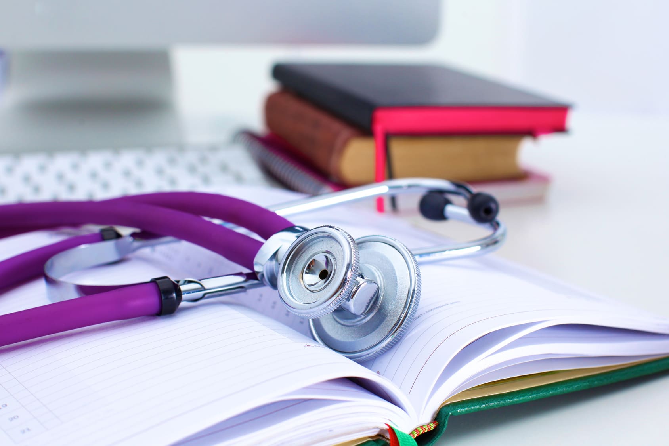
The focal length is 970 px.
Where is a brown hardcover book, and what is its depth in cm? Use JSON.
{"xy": [403, 151], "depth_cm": 56.4}
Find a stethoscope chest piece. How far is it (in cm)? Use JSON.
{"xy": [375, 302], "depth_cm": 34.9}
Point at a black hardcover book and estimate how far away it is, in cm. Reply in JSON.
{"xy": [407, 91], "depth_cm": 59.5}
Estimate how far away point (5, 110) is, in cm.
71.5
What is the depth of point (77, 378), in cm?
31.5
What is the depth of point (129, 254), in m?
0.426
